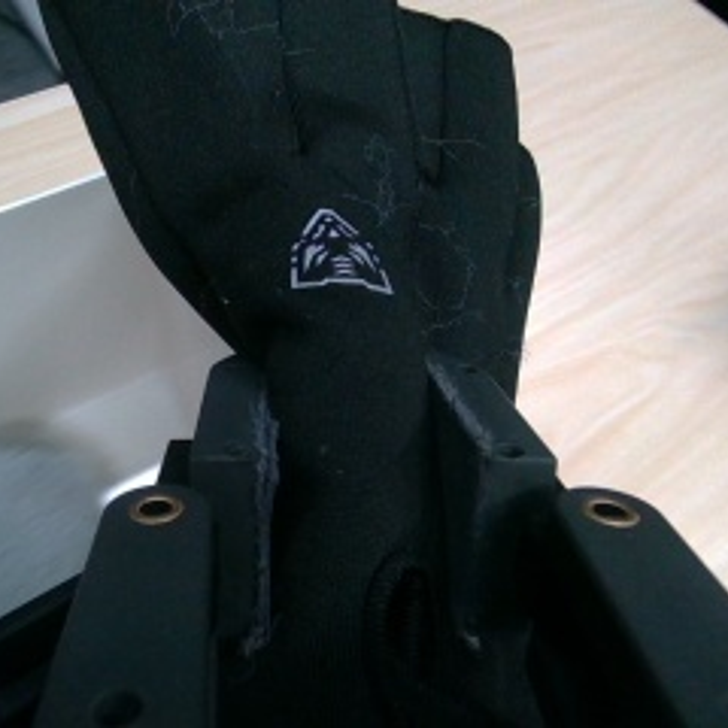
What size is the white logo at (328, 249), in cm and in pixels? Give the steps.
True size ≈ 1.2 cm
Edges: (292, 247), (374, 253)
Apparent size = √((374 − 292)² + (253 − 247)²) = 82 px
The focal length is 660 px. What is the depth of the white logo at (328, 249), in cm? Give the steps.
Depth = focal length × true size / apparent size = 660 × 1.2 / 82 = 9.7 cm
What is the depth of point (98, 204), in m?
0.23
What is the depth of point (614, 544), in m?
0.07
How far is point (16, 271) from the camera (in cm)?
24.0
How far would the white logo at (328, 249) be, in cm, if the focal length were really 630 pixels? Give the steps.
Depth = focal length × true size / apparent size = 630 × 1.2 / 82 = 9.2 cm
